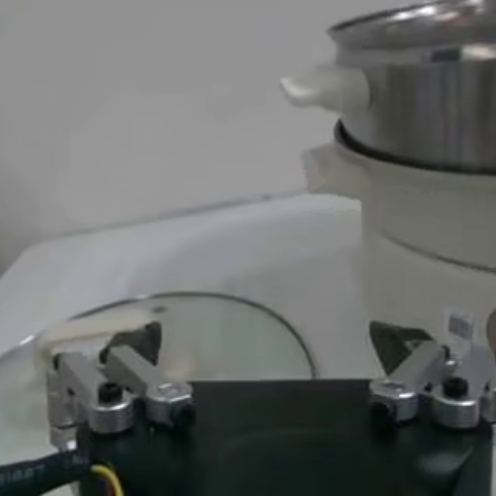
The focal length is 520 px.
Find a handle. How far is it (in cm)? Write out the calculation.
Position in the image: (331, 87)
Edge pixels: (282, 89), (368, 89)
Apparent size = 368 − 282 = 86 px
True size ≈ 5.4 cm
Depth = focal length × true size / apparent size = 520 × 5.4 / 86 = 32.7 cm
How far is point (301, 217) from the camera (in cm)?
61.9
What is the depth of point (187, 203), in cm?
69.9
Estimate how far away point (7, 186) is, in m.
0.683
